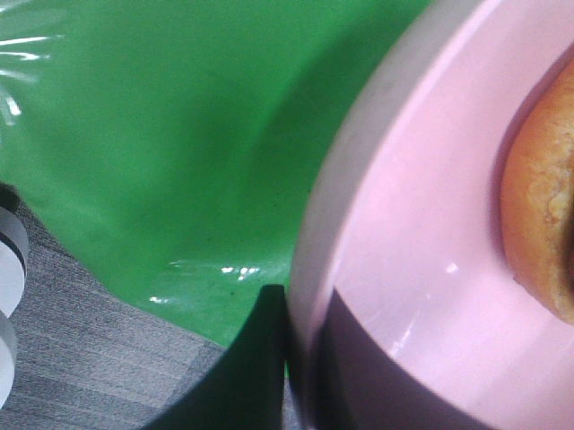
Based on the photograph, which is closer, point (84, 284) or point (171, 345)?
point (84, 284)

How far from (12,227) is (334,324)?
0.682 m

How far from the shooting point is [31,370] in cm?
86.7

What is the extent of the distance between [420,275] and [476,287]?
0.027 meters

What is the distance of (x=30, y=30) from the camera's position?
16.0 cm

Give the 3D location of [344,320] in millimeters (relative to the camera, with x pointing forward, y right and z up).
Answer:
(95, 12, -26)

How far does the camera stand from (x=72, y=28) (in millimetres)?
166

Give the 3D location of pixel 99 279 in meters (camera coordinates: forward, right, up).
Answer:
(0.194, -0.081, -0.035)

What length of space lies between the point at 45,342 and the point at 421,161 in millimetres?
937

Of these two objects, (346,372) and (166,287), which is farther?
(166,287)

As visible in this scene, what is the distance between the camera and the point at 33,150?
0.170m

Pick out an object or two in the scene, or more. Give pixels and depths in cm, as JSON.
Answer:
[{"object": "plate", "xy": [421, 225], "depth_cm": 12.2}, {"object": "golden bun", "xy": [538, 216], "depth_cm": 12.6}]

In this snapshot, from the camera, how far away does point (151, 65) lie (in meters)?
0.180

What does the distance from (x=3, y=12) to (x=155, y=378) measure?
99.5cm

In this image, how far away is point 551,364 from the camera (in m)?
0.158

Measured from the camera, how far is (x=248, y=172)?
0.211m

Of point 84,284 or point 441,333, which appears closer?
point 441,333

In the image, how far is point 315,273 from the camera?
0.087m
